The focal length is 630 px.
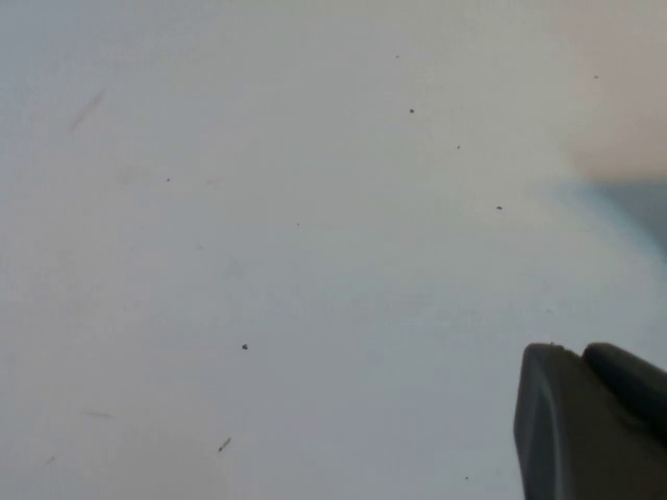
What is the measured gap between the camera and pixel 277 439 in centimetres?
23.8

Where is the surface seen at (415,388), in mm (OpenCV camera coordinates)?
(34, 51, 247)

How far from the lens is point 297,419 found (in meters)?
0.24

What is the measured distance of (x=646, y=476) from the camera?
6.5cm

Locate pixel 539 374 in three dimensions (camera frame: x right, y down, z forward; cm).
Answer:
(3.2, 1.8, 9.7)

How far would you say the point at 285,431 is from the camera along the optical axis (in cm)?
23.9

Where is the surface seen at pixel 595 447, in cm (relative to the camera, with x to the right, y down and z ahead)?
(3.1, 2.2, 7.3)

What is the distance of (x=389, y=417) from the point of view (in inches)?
9.44

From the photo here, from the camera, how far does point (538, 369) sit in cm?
9.9

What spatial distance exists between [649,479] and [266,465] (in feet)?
0.60

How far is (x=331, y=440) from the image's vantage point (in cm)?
23.5

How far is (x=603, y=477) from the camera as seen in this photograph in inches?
2.55

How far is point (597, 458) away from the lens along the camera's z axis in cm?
7.0
